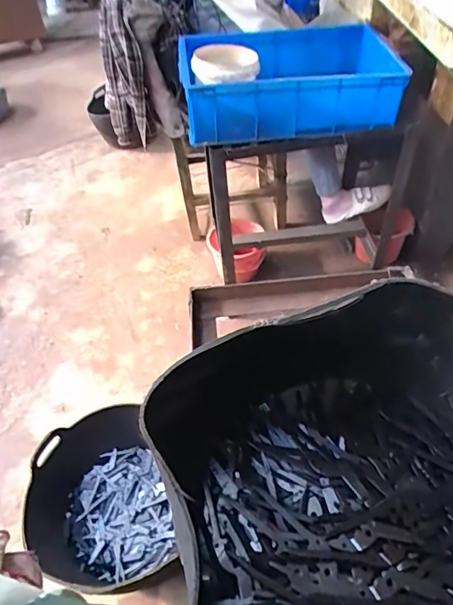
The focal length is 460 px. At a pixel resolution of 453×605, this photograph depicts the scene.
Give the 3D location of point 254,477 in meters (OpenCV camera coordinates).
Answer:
(0.031, 0.194, 0.511)

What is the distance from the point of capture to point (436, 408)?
550 mm

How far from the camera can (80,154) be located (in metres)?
2.72

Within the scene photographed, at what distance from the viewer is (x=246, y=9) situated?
1.35 m

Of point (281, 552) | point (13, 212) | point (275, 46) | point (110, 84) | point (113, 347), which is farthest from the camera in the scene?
point (13, 212)

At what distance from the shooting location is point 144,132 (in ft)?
4.84

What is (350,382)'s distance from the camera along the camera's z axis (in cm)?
62.2

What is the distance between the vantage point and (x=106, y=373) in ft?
5.12

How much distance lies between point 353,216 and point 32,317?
4.214 feet

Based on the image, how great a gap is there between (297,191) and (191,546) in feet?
6.19

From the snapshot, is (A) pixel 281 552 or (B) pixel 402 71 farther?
(B) pixel 402 71

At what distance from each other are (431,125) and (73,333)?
1402 millimetres

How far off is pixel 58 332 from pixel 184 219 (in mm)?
808

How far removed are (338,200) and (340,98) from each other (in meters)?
0.63

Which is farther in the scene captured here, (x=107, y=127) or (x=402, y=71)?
(x=107, y=127)

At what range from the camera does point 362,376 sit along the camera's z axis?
24.35 inches

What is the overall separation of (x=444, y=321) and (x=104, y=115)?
8.483ft

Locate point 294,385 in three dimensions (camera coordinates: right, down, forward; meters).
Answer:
(0.090, 0.111, 0.612)

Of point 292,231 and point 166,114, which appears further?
point 292,231

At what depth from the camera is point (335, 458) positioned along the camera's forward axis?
1.715ft

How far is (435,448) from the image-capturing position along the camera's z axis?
1.731 ft

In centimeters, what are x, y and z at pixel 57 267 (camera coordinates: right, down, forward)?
(-73.7, -15.3, 199.7)

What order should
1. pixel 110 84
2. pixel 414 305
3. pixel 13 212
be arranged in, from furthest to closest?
1. pixel 13 212
2. pixel 110 84
3. pixel 414 305
